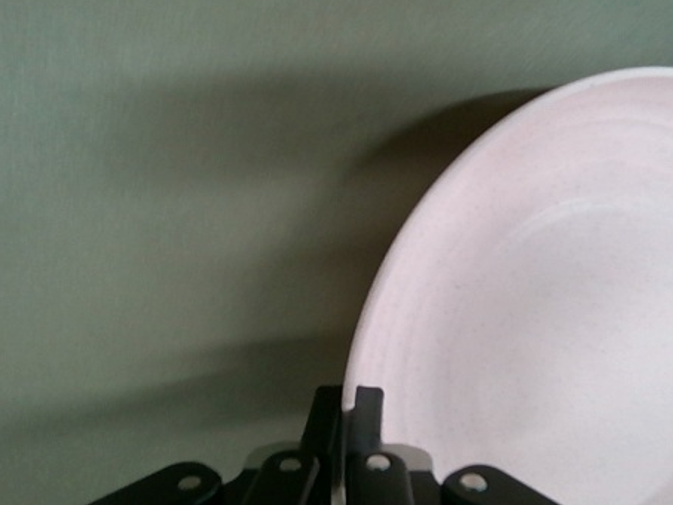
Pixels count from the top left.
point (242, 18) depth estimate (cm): 16.0
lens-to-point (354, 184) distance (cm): 17.5
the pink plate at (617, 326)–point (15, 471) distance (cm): 19.4
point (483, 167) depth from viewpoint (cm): 15.9
